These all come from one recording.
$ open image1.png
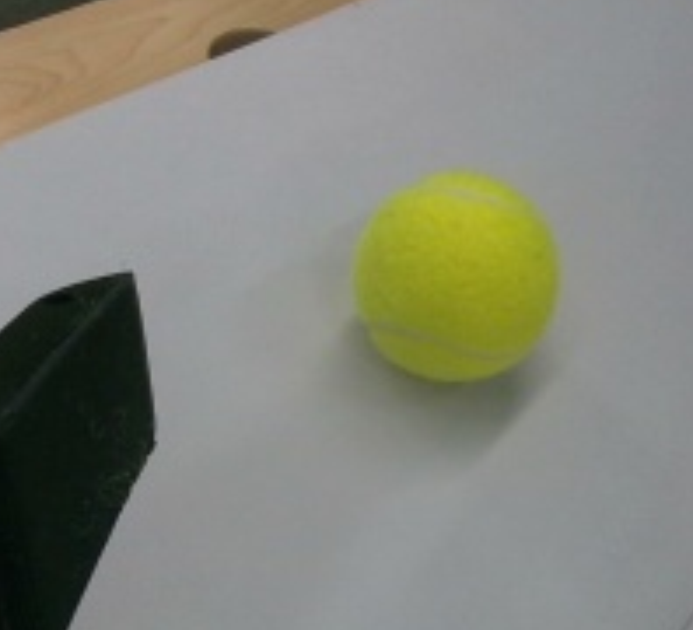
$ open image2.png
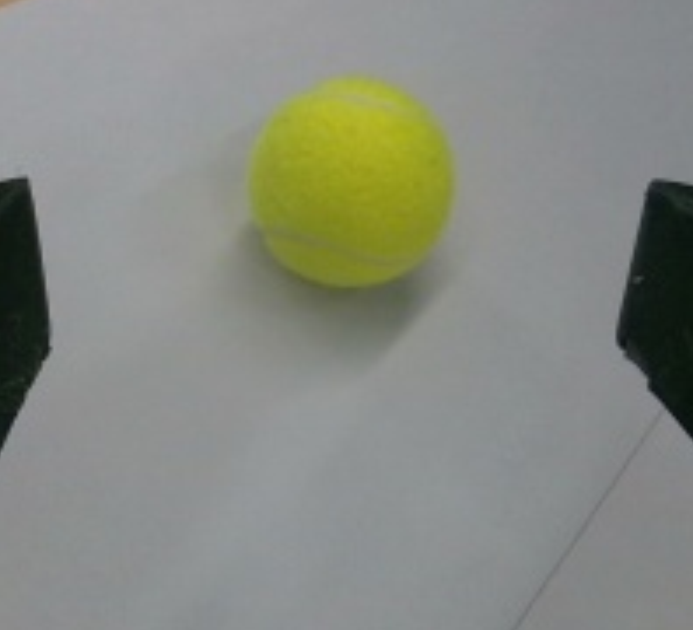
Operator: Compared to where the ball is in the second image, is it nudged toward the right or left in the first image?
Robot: Right
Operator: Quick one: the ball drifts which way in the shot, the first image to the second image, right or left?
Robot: Left
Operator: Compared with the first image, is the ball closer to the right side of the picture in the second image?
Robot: No
